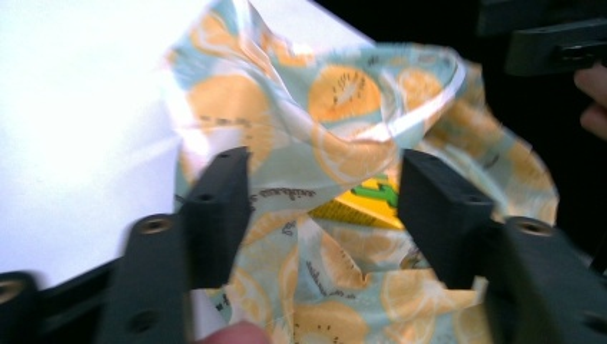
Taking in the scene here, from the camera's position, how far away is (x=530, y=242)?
0.062 m

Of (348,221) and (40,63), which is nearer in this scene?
(348,221)

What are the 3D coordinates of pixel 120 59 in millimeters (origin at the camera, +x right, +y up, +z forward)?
(-150, 93, 255)

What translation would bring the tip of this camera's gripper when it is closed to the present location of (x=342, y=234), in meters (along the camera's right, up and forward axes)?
(0.014, -0.032, 0.076)

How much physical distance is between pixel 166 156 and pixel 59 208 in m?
0.065

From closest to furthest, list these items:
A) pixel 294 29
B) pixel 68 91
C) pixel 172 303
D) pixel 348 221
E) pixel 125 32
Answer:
1. pixel 172 303
2. pixel 348 221
3. pixel 68 91
4. pixel 125 32
5. pixel 294 29

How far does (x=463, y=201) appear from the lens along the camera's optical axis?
0.072m

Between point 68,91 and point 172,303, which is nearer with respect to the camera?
point 172,303

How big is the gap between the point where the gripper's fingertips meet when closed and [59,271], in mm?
143

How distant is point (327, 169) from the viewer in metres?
0.138

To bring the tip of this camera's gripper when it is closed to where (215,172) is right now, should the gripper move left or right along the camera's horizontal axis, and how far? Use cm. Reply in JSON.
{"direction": "left", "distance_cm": 3.4}

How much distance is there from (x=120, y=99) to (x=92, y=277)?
0.668 feet

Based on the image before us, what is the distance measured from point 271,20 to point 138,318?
1.166ft

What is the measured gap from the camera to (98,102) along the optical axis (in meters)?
0.221

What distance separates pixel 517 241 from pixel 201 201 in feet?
0.223

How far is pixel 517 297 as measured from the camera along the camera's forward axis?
5.6 centimetres

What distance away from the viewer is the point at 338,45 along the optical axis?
1.157ft

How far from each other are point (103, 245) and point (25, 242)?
0.035m

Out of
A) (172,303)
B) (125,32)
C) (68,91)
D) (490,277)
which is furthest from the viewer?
(125,32)

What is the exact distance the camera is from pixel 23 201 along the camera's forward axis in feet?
0.548

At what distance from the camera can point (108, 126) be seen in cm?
21.1

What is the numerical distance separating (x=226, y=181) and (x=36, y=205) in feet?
0.505

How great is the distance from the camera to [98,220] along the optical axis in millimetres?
172

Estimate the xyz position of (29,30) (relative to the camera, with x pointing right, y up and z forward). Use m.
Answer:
(-0.218, 0.112, 0.246)

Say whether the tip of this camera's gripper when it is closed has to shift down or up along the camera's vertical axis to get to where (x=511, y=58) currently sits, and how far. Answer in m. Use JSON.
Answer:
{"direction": "up", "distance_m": 0.068}

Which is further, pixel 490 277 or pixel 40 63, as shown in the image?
pixel 40 63

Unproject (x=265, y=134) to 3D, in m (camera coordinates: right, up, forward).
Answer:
(-0.015, 0.015, 0.127)
